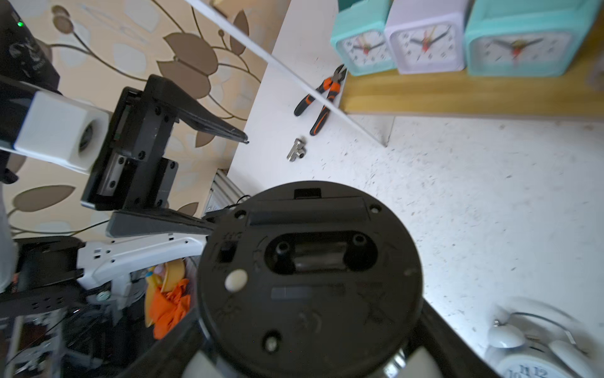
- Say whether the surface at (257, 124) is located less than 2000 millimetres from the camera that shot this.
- yes
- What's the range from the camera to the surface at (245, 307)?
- Estimated at 64 millimetres.
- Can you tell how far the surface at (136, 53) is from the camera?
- It's about 501 millimetres away.
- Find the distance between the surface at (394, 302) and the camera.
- Close to 65 millimetres.
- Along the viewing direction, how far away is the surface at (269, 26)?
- Around 662 millimetres.
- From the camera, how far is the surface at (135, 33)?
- The depth is 486 millimetres.
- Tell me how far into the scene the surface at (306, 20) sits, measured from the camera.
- The surface at (306, 20) sits about 563 millimetres away.
